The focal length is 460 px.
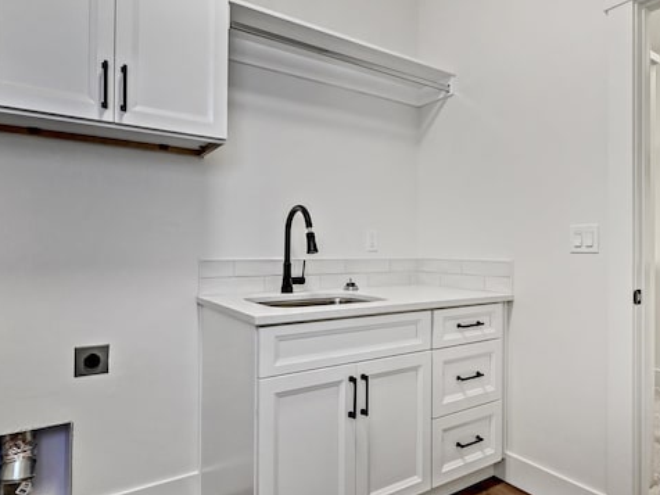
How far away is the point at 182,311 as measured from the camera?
1957 millimetres

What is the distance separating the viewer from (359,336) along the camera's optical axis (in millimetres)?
1663

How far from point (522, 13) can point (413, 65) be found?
55cm

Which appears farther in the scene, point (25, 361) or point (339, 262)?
point (339, 262)

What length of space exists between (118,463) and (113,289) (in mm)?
680

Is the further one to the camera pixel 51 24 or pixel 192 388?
pixel 192 388

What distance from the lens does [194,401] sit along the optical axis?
1984 millimetres

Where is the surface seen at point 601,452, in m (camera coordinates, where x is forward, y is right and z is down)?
(1.79, 1.08, 0.81)

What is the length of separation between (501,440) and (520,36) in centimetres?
190

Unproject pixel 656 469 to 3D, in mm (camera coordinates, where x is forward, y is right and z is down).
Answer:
(2199, 1601, 1086)

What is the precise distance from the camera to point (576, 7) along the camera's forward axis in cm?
189

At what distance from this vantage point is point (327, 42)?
206 centimetres

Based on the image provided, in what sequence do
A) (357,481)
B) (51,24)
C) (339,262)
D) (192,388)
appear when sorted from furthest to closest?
(339,262), (192,388), (357,481), (51,24)

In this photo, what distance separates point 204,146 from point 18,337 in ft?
3.11

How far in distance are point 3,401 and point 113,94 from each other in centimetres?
112

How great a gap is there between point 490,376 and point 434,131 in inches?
53.2

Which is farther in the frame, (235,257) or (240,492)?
(235,257)

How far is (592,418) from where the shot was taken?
1.82 meters

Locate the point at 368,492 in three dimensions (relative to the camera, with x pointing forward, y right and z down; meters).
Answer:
(1.69, 0.14, 0.90)

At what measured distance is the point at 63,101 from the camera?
4.68 ft

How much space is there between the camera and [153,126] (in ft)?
5.13

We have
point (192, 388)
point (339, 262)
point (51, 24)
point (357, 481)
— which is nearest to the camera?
point (51, 24)

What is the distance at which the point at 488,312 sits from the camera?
6.81 feet
